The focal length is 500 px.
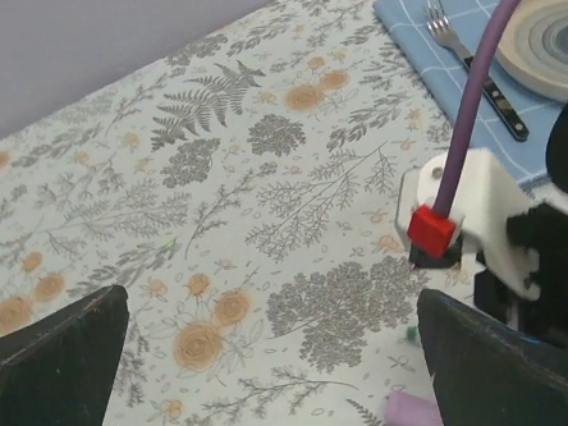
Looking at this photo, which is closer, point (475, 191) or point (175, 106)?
point (475, 191)

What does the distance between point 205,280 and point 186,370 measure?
0.08 m

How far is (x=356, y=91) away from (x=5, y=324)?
1.342ft

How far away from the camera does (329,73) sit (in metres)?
0.56

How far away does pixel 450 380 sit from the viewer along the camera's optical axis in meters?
0.12

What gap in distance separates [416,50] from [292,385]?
1.239 ft

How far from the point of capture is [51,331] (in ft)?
0.34

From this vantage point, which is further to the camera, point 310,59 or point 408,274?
point 310,59

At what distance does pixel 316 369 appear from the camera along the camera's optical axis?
1.215 feet

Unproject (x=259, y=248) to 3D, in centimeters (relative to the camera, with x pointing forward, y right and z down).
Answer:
(44.1, -2.2, 3.2)

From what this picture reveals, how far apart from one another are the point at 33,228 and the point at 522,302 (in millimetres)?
446

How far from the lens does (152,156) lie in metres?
0.53

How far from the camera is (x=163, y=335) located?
40.5cm

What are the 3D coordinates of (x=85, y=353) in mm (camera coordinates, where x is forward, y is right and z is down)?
(115, -47, 33)

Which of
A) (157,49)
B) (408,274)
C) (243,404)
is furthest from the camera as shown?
(157,49)

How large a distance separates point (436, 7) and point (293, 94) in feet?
0.65

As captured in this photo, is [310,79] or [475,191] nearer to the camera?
[475,191]

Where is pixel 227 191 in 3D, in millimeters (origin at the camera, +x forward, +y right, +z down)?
(486, -55, -21)

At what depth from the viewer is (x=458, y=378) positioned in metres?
0.12

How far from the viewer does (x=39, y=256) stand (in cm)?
47.5

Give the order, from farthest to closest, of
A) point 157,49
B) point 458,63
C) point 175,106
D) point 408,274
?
1. point 157,49
2. point 175,106
3. point 458,63
4. point 408,274

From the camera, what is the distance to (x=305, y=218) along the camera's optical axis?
17.82 inches
